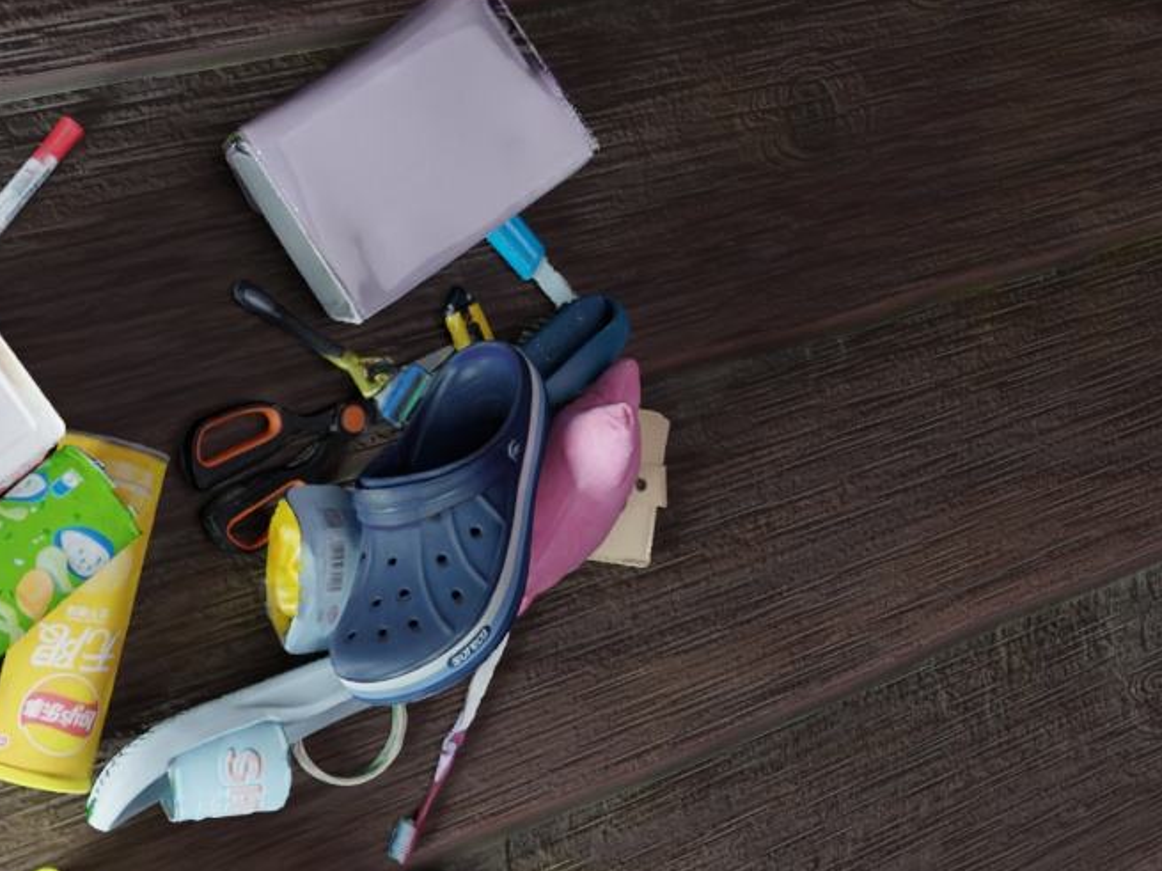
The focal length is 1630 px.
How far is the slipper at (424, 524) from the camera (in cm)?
99.6
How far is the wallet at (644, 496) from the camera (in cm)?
119.2
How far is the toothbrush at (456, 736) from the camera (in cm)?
114.5
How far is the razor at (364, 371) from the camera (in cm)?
107.6
